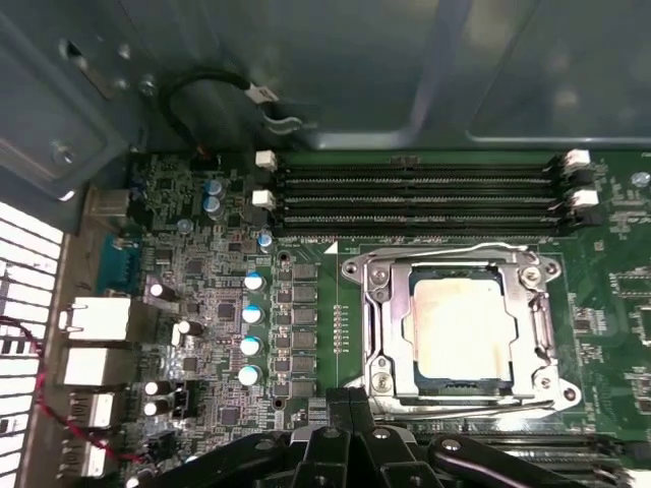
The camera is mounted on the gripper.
depth from camera for the spot at pixel (246,325)
(Unit: centimeters) Tell me briefly.

It's roughly 18.6 cm from the lens.

does the spot at pixel (329,458) exceed 20 cm in distance from the camera

no

Tell me the distance from the viewpoint to the spot at pixel (199,436). (Unit: centimeters) Tell me briefly.

Estimated at 17.3 cm.

Could you check which is nearer to the camera, the spot at pixel (422,412) or the spot at pixel (458,194)? Tell me briefly.

The spot at pixel (422,412) is closest.

camera to the spot at pixel (416,285) distance pls
(Unit: centimeters) Tell me briefly.

About 18.1 cm.

